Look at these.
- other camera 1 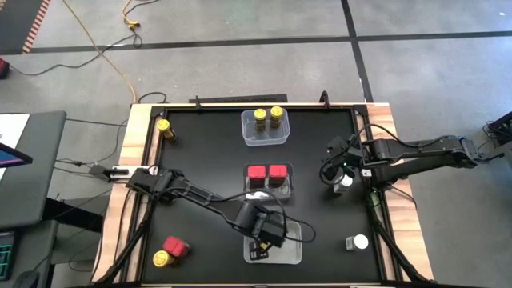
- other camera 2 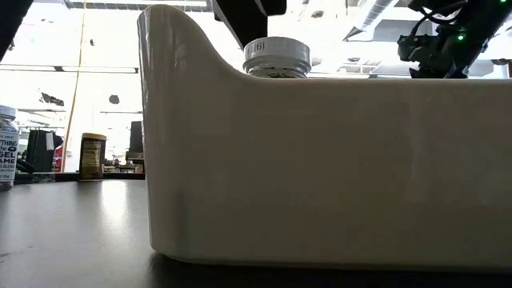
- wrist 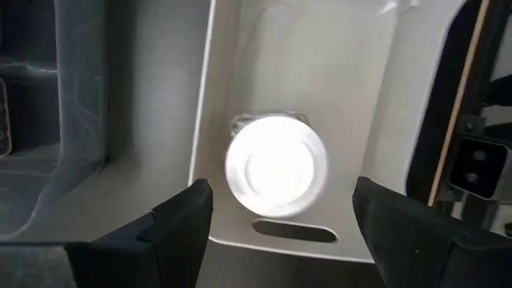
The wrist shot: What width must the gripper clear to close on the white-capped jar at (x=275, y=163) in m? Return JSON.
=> {"result_m": 0.043}
